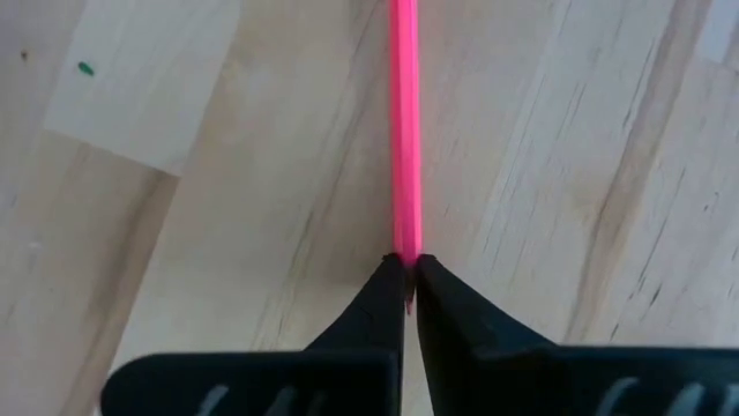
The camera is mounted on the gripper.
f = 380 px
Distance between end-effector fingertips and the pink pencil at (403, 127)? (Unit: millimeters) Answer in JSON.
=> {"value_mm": 44}
